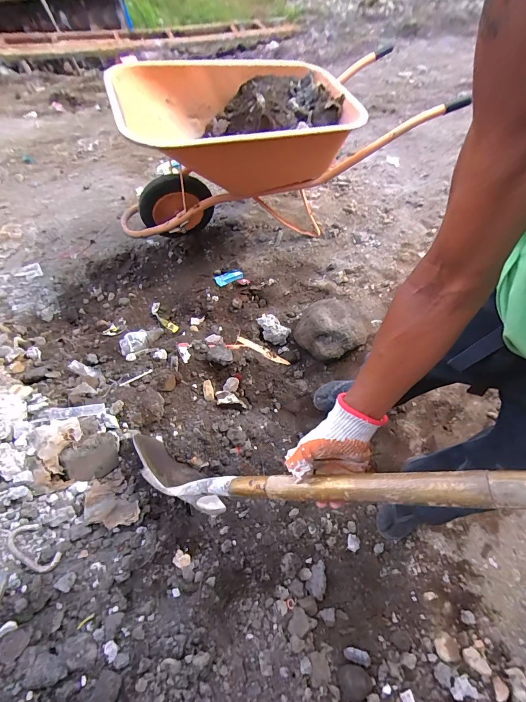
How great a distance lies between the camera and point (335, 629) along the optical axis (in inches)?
29.66

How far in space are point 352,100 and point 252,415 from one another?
4.035 feet

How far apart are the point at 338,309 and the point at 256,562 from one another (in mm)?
795

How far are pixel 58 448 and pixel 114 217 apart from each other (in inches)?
52.20

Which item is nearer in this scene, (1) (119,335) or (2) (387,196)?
(1) (119,335)

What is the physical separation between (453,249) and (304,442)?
12.11 inches

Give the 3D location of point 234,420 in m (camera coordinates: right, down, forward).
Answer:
(-0.091, 0.221, 1.030)

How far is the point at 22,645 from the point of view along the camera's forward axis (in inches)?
21.97

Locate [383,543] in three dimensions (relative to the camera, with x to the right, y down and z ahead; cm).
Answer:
(33.7, 53.6, 89.7)

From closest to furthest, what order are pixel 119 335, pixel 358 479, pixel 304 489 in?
pixel 358 479 < pixel 304 489 < pixel 119 335

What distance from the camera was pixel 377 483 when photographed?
40.7 cm

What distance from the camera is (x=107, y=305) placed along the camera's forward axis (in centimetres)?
133.7

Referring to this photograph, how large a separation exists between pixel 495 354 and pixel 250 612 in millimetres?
750

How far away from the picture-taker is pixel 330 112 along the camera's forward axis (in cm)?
121.8

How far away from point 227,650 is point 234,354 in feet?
2.453

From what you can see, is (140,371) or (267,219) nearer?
(140,371)

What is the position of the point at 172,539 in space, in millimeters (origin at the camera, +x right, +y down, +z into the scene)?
(-208, 434, 742)

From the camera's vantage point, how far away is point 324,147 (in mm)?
1193

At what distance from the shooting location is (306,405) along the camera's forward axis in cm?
114.4

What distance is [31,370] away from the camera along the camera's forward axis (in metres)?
1.044

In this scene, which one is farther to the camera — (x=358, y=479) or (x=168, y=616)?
(x=168, y=616)

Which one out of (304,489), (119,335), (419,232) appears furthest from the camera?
(419,232)

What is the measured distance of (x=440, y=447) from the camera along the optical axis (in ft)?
3.335
